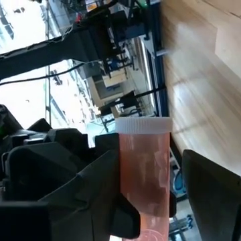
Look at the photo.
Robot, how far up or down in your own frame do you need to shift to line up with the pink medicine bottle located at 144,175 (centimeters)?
0.1 centimetres down.
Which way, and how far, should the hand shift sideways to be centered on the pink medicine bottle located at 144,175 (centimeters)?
0.6 centimetres to the left.
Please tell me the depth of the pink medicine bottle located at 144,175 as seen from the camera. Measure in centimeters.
9.9 centimetres.
